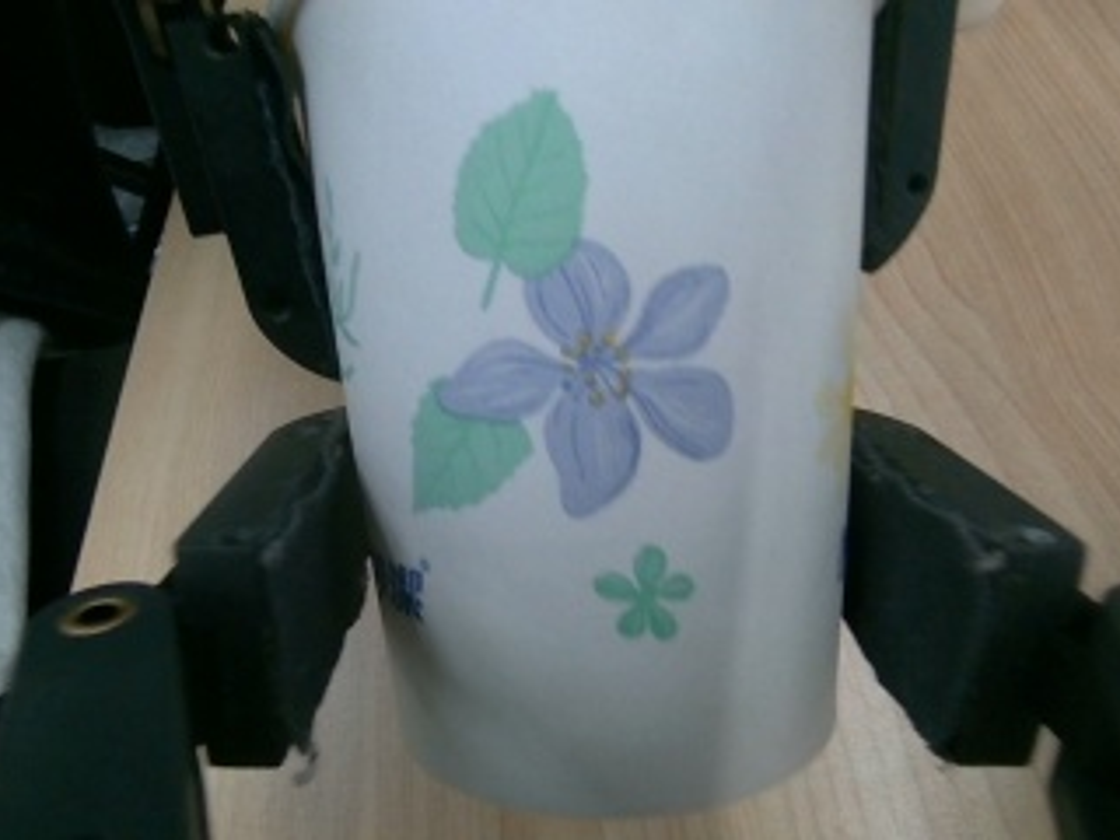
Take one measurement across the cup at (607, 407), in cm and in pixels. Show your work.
Actual span ≈ 4.8 cm
Edges: (348, 407), (848, 407)
Span in pixels = 848 - 348 = 500 px
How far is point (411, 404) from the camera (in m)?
0.07
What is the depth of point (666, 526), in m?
0.07
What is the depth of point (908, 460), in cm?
7.8
